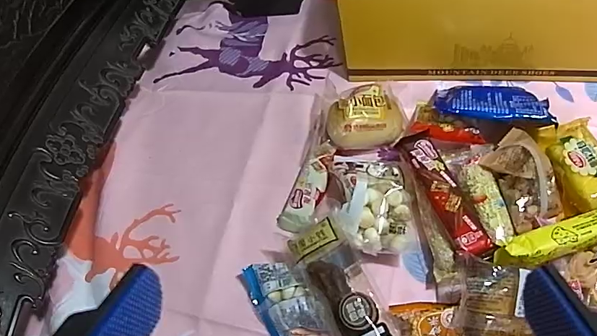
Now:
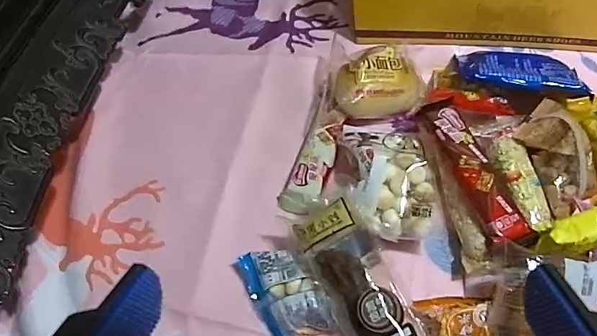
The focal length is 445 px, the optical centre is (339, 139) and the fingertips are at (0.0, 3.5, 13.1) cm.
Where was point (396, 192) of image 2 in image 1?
[376, 212]
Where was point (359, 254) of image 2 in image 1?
[343, 266]
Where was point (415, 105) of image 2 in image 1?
[397, 137]
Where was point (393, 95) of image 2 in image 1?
[377, 128]
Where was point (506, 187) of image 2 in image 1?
[473, 208]
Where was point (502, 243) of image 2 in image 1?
[465, 256]
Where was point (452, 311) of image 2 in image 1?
[423, 314]
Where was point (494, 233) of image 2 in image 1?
[459, 248]
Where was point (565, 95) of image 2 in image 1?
[533, 124]
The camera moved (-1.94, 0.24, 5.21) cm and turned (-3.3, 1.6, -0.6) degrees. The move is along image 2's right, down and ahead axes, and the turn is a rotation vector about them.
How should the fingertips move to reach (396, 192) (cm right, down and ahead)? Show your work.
In image 1: (376, 212)
Lens distortion: small
Without the rotation = (376, 212) rotated by (3.3, -1.6, 0.6) degrees = (363, 186)
Shift in x = 363 - 396 = -33 px
Pixels from centre = 363 - 339 = 24 px
Depth = (focal length · move right - pixels from centre · move ahead) / shift = (445 · (-1.94) - 24 · 5.21) / (-33) = (-863.3 - 125.04) / (-33) = -988.34 / (-33) = 29.9 cm
Right of the camera = (x - centre x) · depth / focal length = (396 - 339) · 29.9 / 445 = 3.8 cm
Down from the camera = (y - centre y) · depth / focal length = (192 - 139) · 29.9 / 445 = 3.6 cm
From the fingertips = (right, down, depth) - fingertips = (3.8, 3.6, 29.9) - (0.0, 3.5, 13.1) = (3.8, 0.1, 16.8) cm
Between the fingers? no
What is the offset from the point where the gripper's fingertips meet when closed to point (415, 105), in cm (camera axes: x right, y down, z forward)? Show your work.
In image 1: (397, 137)
Lens distortion: small
Without the rotation = (397, 137) rotated by (3.3, -1.6, 0.6) degrees = (385, 112)
Shift in x = 385 - 415 = -30 px
Pixels from centre = 385 - 339 = 46 px
Depth = (focal length · move right - pixels from centre · move ahead) / shift = (445 · (-1.94) - 46 · 5.21) / (-30) = (-863.3 - 239.66) / (-30) = -1102.96 / (-30) = 36.8 cm
Right of the camera = (x - centre x) · depth / focal length = (415 - 339) · 36.8 / 445 = 6.3 cm
Down from the camera = (y - centre y) · depth / focal length = (105 - 139) · 36.8 / 445 = -2.8 cm
From the fingertips = (right, down, depth) - fingertips = (6.3, -2.8, 36.8) - (0.0, 3.5, 13.1) = (6.3, -6.3, 23.7) cm
Between the fingers? no
